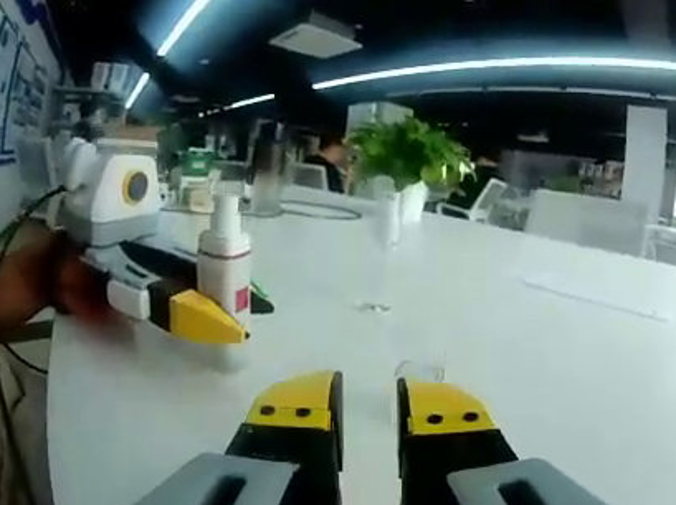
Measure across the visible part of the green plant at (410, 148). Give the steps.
Real size: about 18.9 cm
Opposite edges: (410, 117), (412, 183)
Apparent size = sqrt((412 - 410)^2 + (183 - 117)^2) = 66 px
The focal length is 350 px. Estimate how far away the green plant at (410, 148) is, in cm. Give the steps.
Depth = focal length * real size / apparent size = 350 * 18.9 / 66 = 100.2 cm
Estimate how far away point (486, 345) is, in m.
0.285
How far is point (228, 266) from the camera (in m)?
0.191
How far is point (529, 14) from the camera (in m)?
2.707
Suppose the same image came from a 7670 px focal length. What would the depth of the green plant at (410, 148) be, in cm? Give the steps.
Depth = focal length * real size / apparent size = 7670 * 18.9 / 66 = 2196.4 cm
